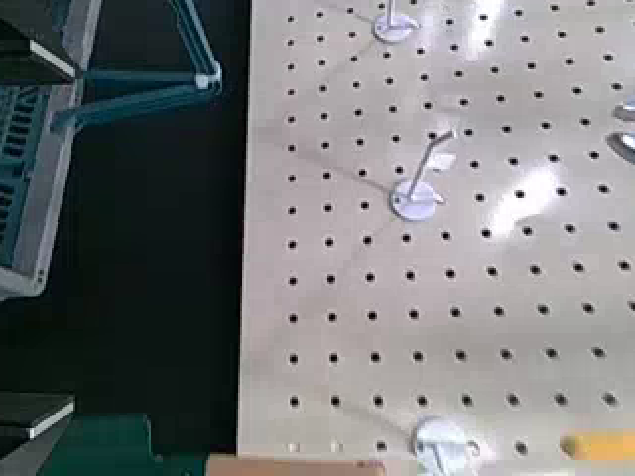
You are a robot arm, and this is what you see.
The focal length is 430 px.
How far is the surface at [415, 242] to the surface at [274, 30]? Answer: 0.249 m.
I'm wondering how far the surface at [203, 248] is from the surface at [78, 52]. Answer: 0.180 m.
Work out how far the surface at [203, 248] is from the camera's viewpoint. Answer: 0.363 m.
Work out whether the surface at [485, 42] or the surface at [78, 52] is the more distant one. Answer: The surface at [485, 42].
